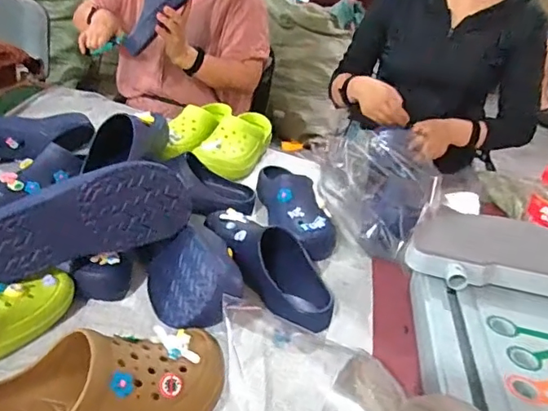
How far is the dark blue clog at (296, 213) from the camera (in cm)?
96.0
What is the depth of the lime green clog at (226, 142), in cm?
117.4
